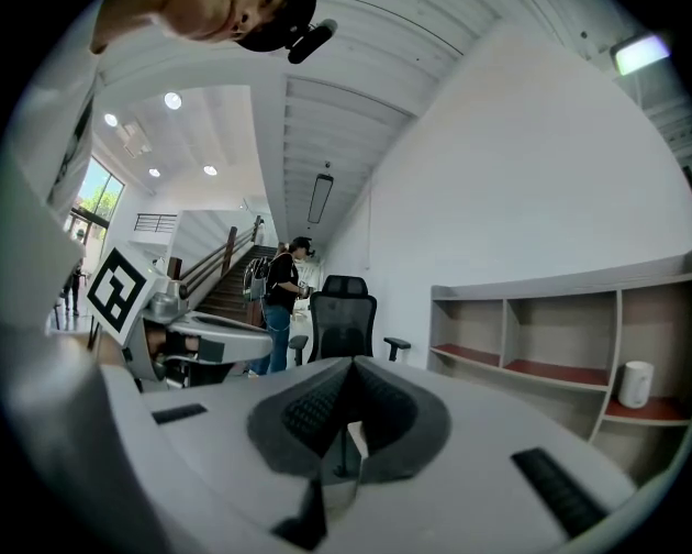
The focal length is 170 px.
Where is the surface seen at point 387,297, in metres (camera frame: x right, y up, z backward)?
(0.319, -0.158, -1.252)

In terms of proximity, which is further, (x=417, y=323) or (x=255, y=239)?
(x=255, y=239)

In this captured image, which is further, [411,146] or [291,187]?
[291,187]

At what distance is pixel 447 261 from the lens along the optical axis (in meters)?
0.733

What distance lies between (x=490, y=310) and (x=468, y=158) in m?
0.725

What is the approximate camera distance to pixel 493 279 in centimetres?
49.6

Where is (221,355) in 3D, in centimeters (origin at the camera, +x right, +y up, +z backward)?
(-11.7, -7.4, -12.7)

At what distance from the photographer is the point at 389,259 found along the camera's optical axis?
1283mm

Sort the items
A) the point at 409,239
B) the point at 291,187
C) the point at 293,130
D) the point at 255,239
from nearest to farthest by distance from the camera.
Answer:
the point at 409,239, the point at 293,130, the point at 291,187, the point at 255,239

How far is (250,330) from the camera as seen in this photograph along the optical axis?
174mm

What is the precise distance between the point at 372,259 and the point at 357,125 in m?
1.352

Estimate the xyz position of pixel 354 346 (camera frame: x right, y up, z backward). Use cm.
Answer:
(5.8, -50.8, -115.2)

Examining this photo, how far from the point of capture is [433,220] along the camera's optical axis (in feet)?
2.777

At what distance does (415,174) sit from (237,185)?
160.75 inches

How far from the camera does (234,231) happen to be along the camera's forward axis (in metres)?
4.015

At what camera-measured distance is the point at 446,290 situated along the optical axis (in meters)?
0.664

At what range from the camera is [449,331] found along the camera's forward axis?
65.6cm

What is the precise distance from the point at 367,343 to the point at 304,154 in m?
2.107

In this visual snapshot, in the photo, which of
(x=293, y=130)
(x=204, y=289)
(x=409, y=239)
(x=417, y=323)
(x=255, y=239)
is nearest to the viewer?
(x=417, y=323)

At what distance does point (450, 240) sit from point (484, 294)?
325 millimetres

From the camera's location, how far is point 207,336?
0.119m

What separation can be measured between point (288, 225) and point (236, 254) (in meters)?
2.225

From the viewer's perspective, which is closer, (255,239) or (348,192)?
(348,192)
